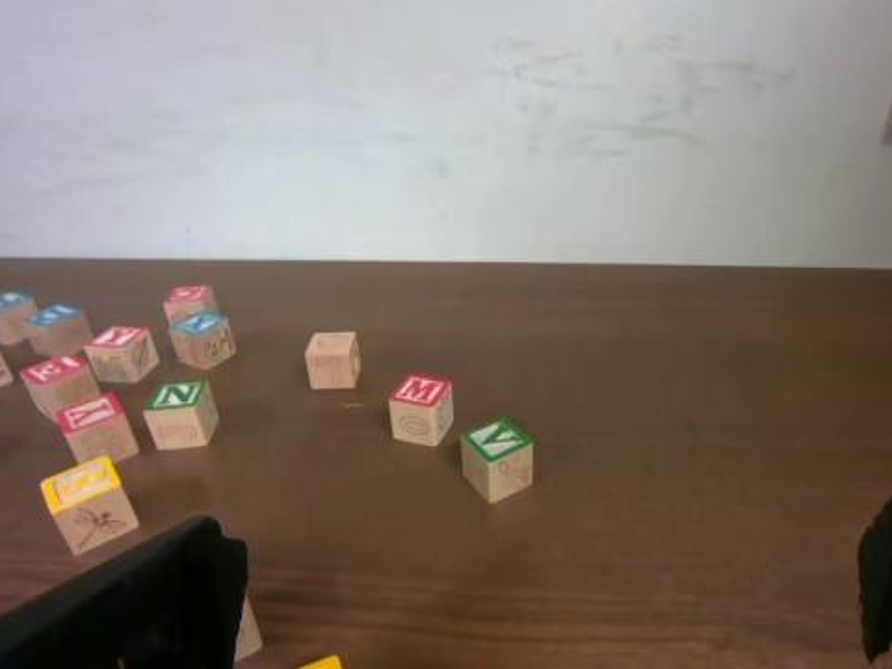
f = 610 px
Viewed from the camera, which direction does the plain cube at (333, 359) move if it trades places with the green cube at (495, 458): left or right?
Answer:
right
In which direction, rightward or leftward from the camera, would a sideways sweep of the plain cube at (333, 359) bring it into contact with the green cube at (495, 458)?
Answer:
rightward
